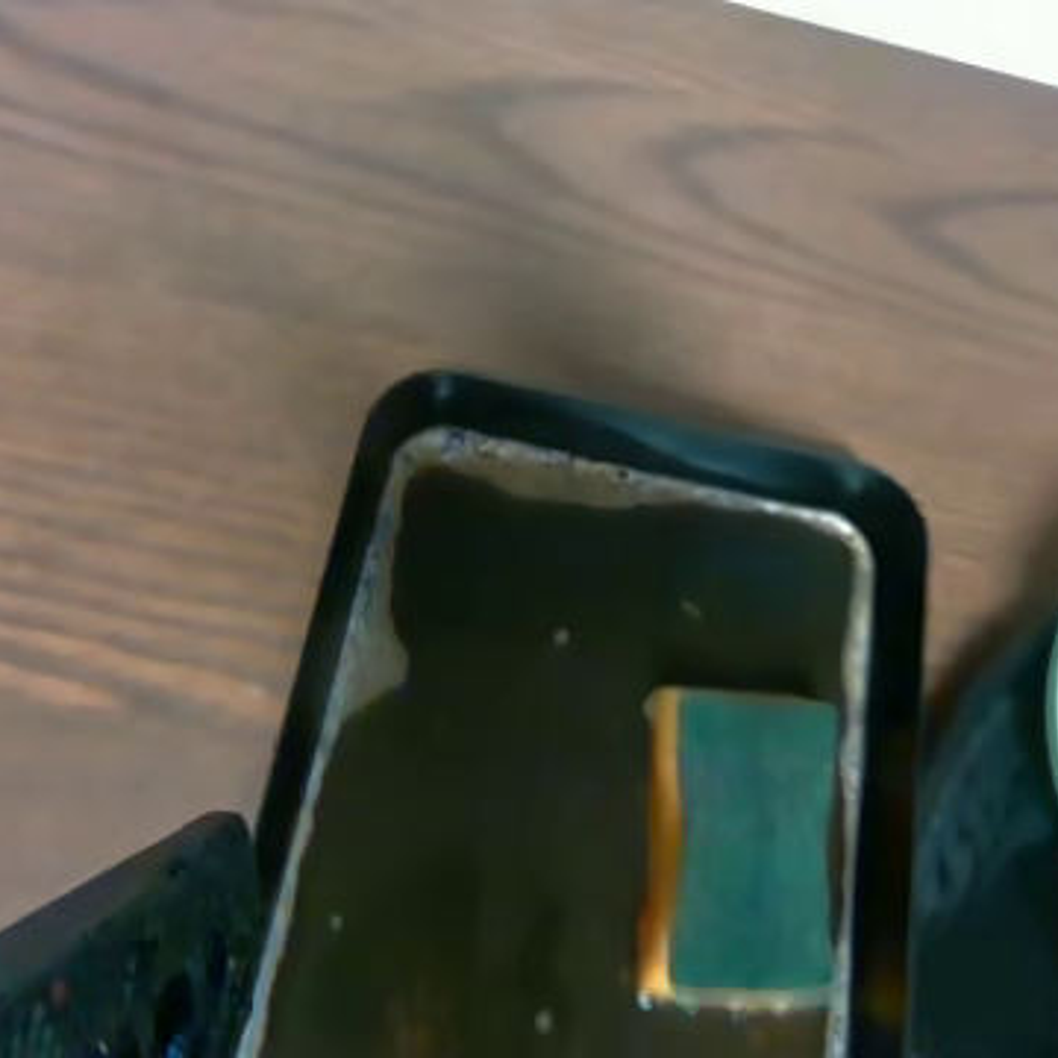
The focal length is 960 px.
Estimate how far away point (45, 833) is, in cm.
26.7
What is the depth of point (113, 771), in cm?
27.6
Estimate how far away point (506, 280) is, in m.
0.361
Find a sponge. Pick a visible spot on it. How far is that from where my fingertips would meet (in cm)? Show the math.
Where the fingertips would meet: pixel (649, 870), depth ≈ 9.5 cm
Sponge: pixel (742, 912), depth ≈ 27.7 cm
Forward = object depth - fingertip depth = 27.7 - 9.5 = 18.2 cm
Right of the fingertips ≈ 2.5 cm
Down from the fingertips ≈ 7.7 cm
Straight-line distance = √(forward² + right² + down²) = √(18.2² + 2.5² + 7.7²) = 19.9 cm
